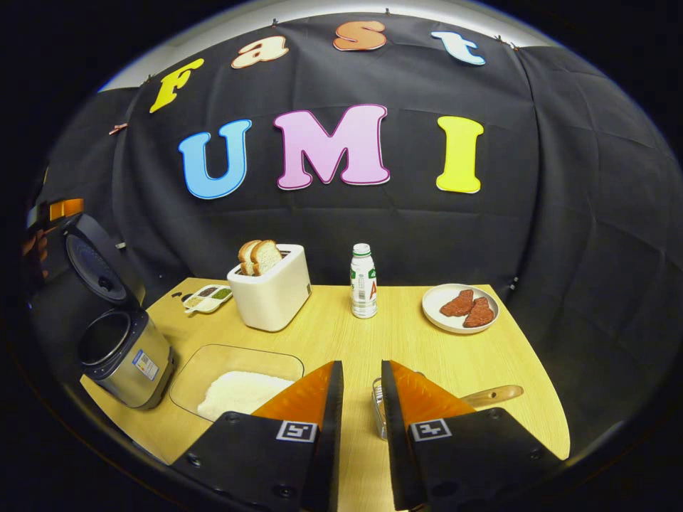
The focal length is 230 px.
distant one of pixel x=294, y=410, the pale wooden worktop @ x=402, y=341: The pale wooden worktop @ x=402, y=341
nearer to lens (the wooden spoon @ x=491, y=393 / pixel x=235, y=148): The wooden spoon @ x=491, y=393
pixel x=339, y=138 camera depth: 63.6 centimetres
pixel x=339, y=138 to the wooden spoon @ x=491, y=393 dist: 77.2 centimetres
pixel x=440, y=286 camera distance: 59.4 centimetres
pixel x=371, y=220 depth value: 72.8 centimetres
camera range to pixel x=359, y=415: 27.7 centimetres
